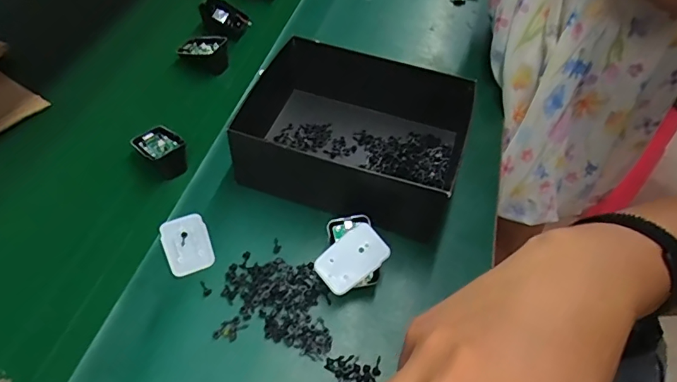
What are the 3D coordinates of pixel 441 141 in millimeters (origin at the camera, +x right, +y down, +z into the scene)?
(130, -62, 595)

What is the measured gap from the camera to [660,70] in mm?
573

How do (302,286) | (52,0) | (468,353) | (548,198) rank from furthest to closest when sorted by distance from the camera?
(52,0) → (548,198) → (302,286) → (468,353)

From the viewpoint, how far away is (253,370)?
1.359 ft

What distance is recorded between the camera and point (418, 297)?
0.469m

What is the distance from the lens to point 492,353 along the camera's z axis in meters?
0.189

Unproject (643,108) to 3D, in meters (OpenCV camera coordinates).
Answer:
(0.402, -0.108, 0.619)

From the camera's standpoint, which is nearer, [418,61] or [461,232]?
[461,232]

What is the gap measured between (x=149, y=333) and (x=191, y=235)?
106mm

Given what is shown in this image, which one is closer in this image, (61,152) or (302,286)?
(302,286)

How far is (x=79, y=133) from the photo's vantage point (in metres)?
0.686

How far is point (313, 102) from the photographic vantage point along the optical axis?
2.057ft

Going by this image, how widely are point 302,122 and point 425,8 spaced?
36.1cm

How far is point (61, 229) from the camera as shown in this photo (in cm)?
72.3

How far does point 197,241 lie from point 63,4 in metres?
1.597

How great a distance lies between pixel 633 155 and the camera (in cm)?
66.7

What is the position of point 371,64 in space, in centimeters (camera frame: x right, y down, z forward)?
(3.9, -15.4, 57.1)

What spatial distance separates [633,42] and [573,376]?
1.647 ft

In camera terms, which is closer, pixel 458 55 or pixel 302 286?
pixel 302 286

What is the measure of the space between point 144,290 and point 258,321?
113mm

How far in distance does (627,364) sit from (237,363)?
300 millimetres

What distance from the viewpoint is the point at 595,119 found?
0.608 metres

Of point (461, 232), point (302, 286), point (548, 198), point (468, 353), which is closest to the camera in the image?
point (468, 353)
